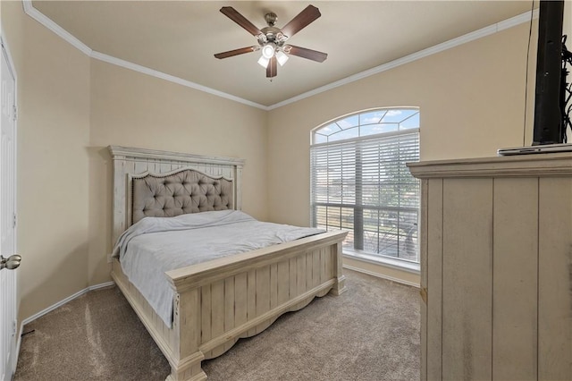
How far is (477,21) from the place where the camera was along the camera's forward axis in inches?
84.8

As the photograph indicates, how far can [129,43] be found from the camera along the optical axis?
8.14 ft

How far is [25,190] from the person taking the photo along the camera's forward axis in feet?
6.65

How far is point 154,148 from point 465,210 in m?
3.28

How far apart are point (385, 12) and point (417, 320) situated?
258 cm

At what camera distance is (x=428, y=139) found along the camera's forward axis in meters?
2.64

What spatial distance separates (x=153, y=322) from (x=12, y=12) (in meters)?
2.25

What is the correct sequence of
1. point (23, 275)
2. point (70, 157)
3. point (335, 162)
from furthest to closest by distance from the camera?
1. point (335, 162)
2. point (70, 157)
3. point (23, 275)

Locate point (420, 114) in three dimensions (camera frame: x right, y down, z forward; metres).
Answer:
(1.47, -0.83, 2.70)

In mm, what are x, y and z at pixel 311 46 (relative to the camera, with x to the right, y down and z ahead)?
(263, -1488, 2545)

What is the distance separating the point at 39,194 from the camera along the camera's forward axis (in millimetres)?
2146

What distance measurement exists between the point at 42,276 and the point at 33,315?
31 centimetres

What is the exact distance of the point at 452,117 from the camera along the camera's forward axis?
2475mm

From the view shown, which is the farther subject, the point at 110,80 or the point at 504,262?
the point at 110,80

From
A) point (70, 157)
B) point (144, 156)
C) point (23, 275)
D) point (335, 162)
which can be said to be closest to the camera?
point (23, 275)

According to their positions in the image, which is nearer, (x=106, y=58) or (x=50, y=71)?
(x=50, y=71)

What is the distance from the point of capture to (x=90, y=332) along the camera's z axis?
189 cm

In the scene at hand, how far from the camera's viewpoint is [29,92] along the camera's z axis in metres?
2.07

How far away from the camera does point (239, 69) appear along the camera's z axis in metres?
3.02

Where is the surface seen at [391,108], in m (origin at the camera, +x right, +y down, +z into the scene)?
(1.25, -0.98, 2.95)

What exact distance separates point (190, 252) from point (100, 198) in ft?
5.50

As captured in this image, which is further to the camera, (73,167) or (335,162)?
(335,162)

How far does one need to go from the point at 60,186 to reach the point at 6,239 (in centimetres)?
127
